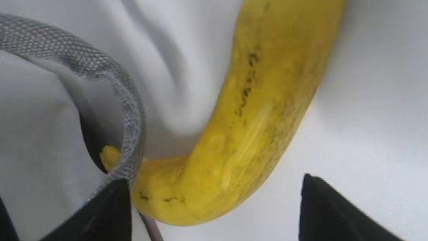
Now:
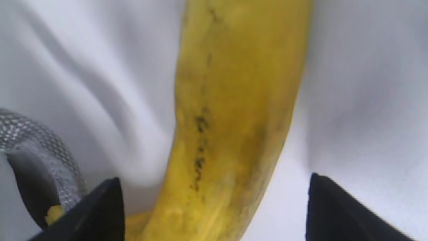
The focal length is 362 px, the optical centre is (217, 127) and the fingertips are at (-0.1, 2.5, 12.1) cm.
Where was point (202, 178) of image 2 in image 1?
[246, 104]
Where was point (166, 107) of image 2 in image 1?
[218, 61]
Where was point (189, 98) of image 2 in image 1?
[245, 38]
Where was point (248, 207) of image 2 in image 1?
[278, 138]
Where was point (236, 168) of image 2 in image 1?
[275, 97]
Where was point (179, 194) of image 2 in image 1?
[224, 121]
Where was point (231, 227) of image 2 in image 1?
[263, 152]
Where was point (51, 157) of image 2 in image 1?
[122, 86]
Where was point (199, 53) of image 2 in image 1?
[259, 1]
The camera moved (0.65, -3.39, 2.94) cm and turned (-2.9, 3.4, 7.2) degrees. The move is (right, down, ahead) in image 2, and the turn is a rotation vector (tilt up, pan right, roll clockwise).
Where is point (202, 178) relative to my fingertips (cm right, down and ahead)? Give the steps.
Match in image 1: (246, 104)
Lens distortion: small
Corrected for the turn = (246, 104) rotated by (2.9, -3.4, -7.2) degrees = (220, 84)
Disparity in y = 84 - 178 = -94 px
Pixels from centre = 84 - 127 = -43 px
Depth = (focal length × move down - pixels from centre × move ahead) / disparity = (362 × (-3.39) - (-43) × 2.94) / (-94) = (-1227.18 - (-126.42)) / (-94) = -1100.76 / (-94) = 11.7 cm
Right of the camera = (x - centre x) × depth / focal length = (202 - 217) × 11.7 / 362 = -0.5 cm
Down from the camera = (y - centre y) × depth / focal length = (178 - 127) × 11.7 / 362 = 1.6 cm
From the fingertips = (right, down, depth) - fingertips = (-0.5, 1.6, 11.7) - (-0.1, 2.5, 12.1) = (-0.4, -0.9, -0.4) cm
Between the fingers? yes
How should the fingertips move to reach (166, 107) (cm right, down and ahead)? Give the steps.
Match in image 1: (218, 61)
Lens distortion: small
Corrected for the turn = (218, 61) rotated by (2.9, -3.4, -7.2) degrees = (187, 44)
Disparity in y = 44 - 107 = -63 px
Pixels from centre = 44 - 127 = -83 px
Depth = (focal length × move down - pixels from centre × move ahead) / disparity = (362 × (-3.39) - (-83) × 2.94) / (-63) = (-1227.18 - (-244.02)) / (-63) = -983.16 / (-63) = 15.6 cm
Right of the camera = (x - centre x) × depth / focal length = (166 - 217) × 15.6 / 362 = -2.2 cm
Down from the camera = (y - centre y) × depth / focal length = (107 - 127) × 15.6 / 362 = -0.9 cm
From the fingertips = (right, down, depth) - fingertips = (-2.2, -0.9, 15.6) - (-0.1, 2.5, 12.1) = (-2.1, -3.4, 3.5) cm
Between the fingers? no
